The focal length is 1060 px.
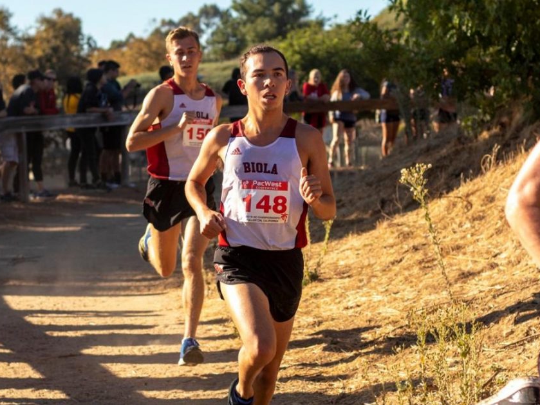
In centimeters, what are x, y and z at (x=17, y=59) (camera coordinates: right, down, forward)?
(-730, -414, 3059)

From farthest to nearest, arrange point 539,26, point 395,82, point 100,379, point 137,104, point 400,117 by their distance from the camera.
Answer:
point 137,104 → point 400,117 → point 395,82 → point 539,26 → point 100,379

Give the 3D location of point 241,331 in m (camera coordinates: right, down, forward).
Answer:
(-0.13, 0.61, 4.96)

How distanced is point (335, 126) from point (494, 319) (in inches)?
484

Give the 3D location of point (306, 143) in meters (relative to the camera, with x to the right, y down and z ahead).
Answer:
(0.18, -0.30, 5.37)

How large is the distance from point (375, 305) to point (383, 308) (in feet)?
0.58

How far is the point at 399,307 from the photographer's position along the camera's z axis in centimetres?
789

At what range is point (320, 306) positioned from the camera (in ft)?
28.3

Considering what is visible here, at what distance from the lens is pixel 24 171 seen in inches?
610

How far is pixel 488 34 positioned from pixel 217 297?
3556 millimetres

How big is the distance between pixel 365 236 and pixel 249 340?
583 cm

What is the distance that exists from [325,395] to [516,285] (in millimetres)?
1787

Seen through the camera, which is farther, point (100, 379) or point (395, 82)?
point (395, 82)

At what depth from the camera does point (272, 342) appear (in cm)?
491

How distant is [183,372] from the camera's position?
7.22 meters

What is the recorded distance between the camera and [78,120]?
648 inches

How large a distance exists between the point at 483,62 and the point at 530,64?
0.95m

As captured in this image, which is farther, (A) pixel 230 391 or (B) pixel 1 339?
(B) pixel 1 339

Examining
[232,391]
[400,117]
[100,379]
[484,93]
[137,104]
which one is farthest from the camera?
[137,104]

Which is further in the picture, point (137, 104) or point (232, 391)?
point (137, 104)

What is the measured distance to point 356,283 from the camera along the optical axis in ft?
29.6

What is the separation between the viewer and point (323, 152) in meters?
5.38

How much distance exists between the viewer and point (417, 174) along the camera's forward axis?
234 inches
